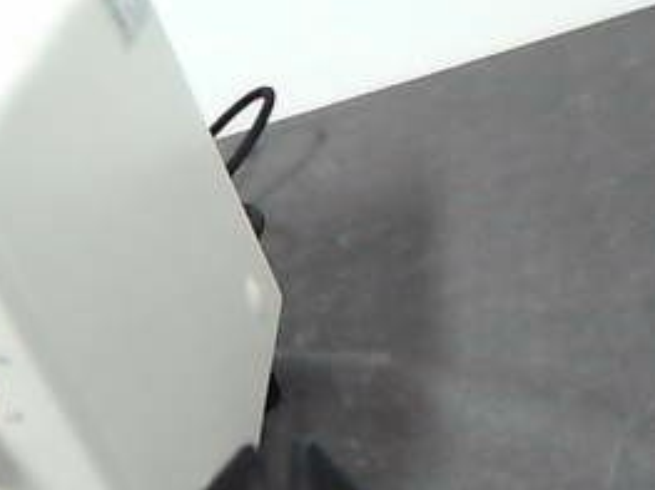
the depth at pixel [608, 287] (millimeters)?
484 mm
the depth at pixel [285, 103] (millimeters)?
769 mm
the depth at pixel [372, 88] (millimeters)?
761 mm
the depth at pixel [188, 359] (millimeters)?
370 mm
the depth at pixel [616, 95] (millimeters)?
633 mm
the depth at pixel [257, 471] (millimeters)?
117 mm
